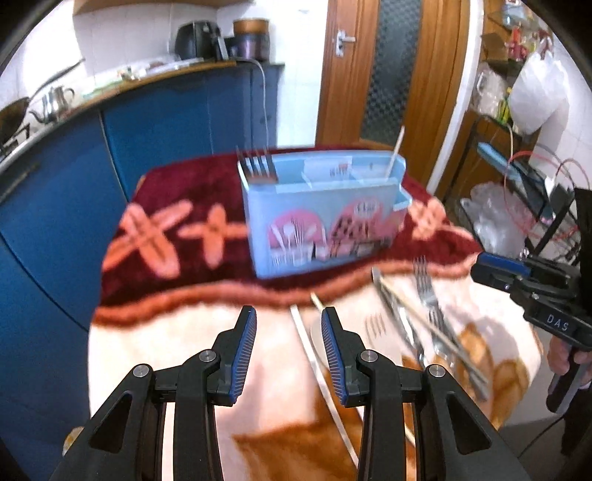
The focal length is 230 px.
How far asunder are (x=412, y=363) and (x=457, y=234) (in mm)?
254

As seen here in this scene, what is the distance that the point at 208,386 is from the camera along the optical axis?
6.4 centimetres

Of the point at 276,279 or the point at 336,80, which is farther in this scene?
the point at 336,80

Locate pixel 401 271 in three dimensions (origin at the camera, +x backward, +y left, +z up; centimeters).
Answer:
(-25.7, -13.5, -2.2)

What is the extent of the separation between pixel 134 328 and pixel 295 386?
170 millimetres

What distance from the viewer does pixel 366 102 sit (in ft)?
3.67

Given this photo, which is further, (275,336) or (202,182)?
(202,182)

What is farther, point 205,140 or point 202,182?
point 205,140

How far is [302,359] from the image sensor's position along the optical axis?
18.6cm

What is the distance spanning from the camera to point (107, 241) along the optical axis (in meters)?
0.52

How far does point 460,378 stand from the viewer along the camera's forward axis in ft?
0.53

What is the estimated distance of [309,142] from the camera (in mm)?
1507

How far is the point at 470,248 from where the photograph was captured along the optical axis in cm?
29.4

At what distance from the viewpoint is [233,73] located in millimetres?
774

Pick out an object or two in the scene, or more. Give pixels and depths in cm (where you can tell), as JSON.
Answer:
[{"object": "caddy", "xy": [322, 218], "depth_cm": 20.4}, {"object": "forks", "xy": [259, 167]}]

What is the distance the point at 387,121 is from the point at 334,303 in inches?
55.69

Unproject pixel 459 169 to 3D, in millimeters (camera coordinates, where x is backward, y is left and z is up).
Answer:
(-536, -525, 262)

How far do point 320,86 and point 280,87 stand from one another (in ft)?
0.91
